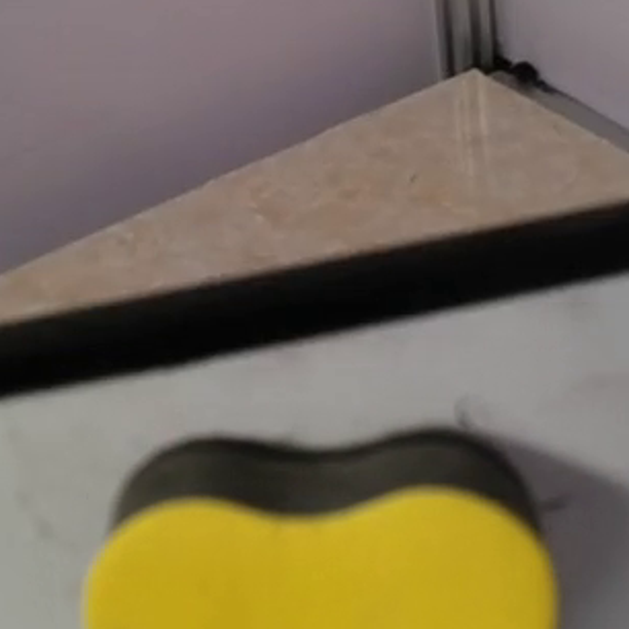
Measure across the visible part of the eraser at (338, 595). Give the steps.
Real span: about 3.7 cm
Endpoints: (85, 595), (558, 595)
Span in the image = 558 - 85 = 473 px
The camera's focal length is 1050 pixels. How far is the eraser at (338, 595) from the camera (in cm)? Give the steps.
Depth = focal length * real span / span in the image = 1050 * 3.7 / 473 = 8.2 cm
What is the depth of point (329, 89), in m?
0.75
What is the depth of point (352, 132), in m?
0.70
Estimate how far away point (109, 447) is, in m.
0.09
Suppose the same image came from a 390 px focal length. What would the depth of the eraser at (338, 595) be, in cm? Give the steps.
Depth = focal length * real span / span in the image = 390 * 3.7 / 473 = 3.1 cm
